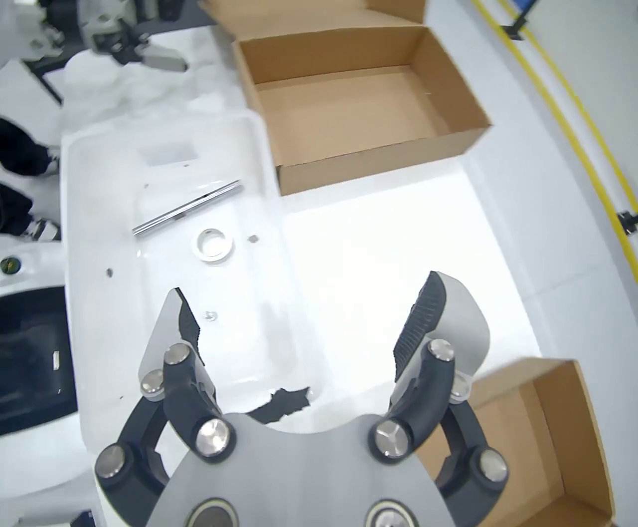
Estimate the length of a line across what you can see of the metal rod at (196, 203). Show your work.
True span ≈ 15.2 cm
Edge pixels: (132, 233), (242, 183)
Span in pixels = √((242 - 132)² + (233 - 183)²) = 121 px
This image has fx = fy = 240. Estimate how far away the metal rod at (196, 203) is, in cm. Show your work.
Depth = focal length · true span / span in pixels = 240 · 15.2 / 121 = 30.1 cm
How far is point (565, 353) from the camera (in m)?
0.890
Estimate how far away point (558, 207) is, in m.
1.025
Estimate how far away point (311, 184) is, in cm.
32.9
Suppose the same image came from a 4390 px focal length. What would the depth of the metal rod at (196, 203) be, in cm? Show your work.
Depth = focal length · true span / span in pixels = 4390 · 15.2 / 121 = 551.5 cm
